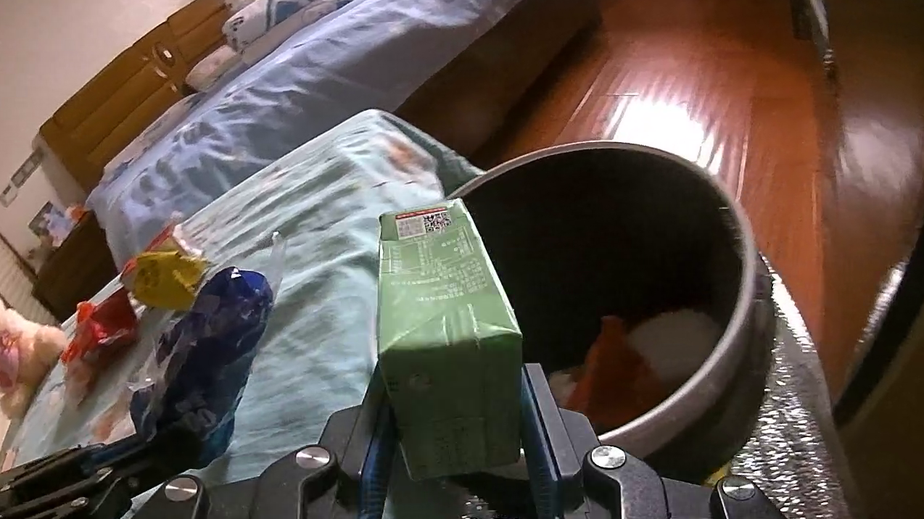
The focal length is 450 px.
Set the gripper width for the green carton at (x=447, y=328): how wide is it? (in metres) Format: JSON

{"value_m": 0.030}

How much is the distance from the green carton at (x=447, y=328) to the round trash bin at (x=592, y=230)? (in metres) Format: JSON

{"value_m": 0.220}

